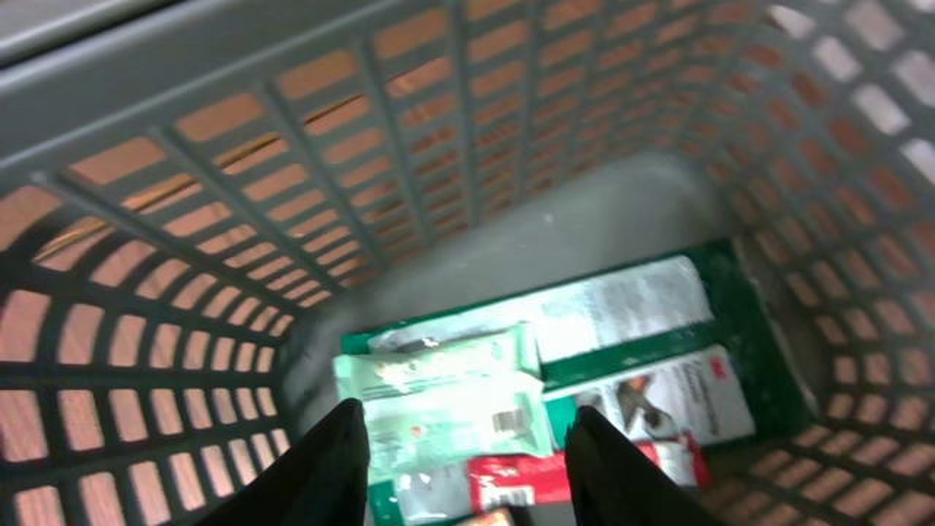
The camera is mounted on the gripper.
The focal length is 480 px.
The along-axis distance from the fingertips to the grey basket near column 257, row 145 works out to eleven centimetres.
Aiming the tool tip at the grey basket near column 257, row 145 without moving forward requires eight centimetres left and three centimetres up.
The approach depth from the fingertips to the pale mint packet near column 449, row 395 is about sixteen centimetres.
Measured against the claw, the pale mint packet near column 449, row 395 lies left.
